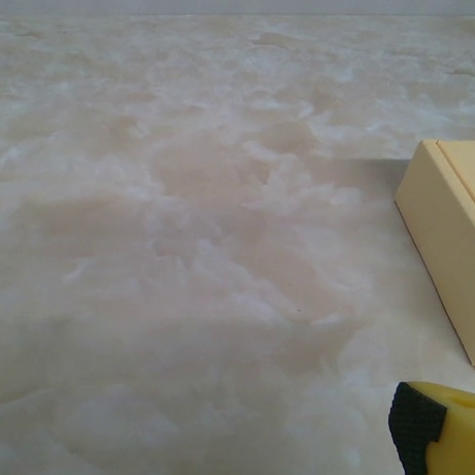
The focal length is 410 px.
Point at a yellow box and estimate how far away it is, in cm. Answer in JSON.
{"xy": [460, 198], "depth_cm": 17.2}
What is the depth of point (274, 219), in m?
0.22
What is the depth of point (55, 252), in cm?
20.4
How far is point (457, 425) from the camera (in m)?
0.07
